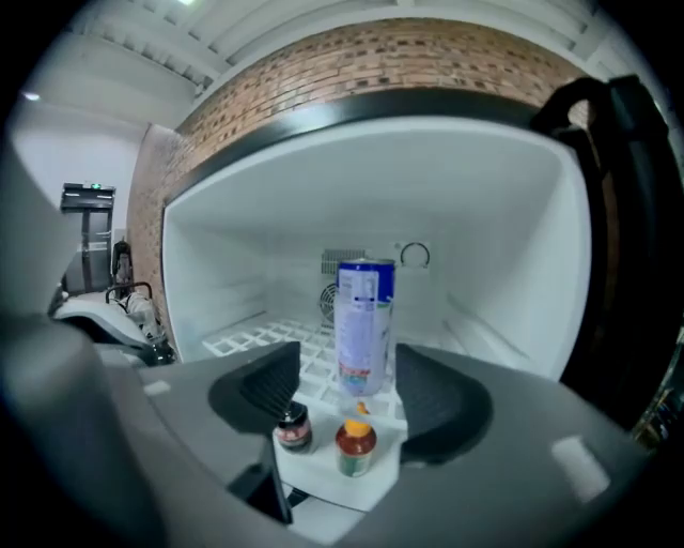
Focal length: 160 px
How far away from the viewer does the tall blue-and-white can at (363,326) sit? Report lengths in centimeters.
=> 12.1 cm.
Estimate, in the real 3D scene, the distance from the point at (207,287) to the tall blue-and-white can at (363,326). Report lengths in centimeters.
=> I get 24.7 cm.
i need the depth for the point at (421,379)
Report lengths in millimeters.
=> The point at (421,379) sits about 61 mm away.
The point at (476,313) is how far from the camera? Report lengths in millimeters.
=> I'd say 127 mm.
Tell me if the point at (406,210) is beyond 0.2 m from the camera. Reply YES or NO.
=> NO.
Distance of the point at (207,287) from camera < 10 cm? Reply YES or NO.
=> NO.
